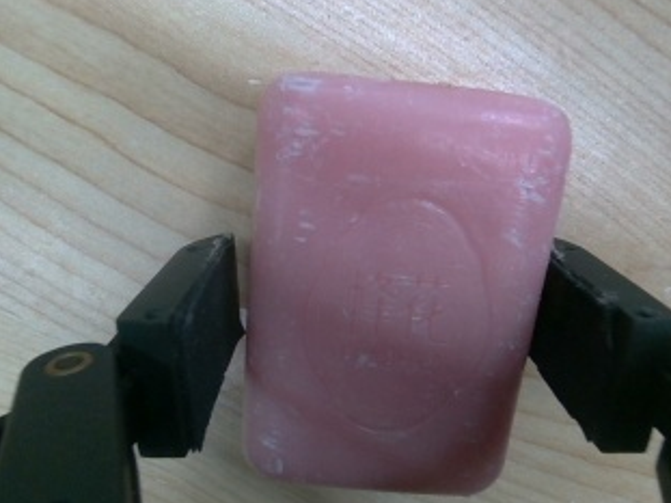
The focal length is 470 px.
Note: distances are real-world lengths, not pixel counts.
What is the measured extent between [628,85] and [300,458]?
9.4cm

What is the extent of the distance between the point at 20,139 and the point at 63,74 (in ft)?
0.055

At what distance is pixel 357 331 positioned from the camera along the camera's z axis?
73 millimetres

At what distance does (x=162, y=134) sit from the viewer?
98 millimetres

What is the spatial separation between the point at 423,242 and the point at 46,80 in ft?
0.274

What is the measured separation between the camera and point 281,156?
0.069 meters

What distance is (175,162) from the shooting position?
0.099 m

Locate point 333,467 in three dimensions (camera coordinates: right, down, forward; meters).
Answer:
(0.000, 0.036, 0.079)

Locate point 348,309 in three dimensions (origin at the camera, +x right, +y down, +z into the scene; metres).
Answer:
(0.002, 0.009, 0.072)

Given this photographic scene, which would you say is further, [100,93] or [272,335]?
[100,93]

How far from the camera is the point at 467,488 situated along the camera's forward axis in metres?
0.079

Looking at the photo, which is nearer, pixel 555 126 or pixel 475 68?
pixel 555 126

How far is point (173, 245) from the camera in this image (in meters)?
0.103

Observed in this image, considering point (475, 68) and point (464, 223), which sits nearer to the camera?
point (464, 223)

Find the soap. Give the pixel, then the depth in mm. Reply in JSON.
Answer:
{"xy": [402, 286], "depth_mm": 70}

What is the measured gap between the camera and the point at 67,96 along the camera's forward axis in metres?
0.097

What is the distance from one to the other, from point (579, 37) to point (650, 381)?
65mm

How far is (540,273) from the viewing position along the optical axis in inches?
2.80
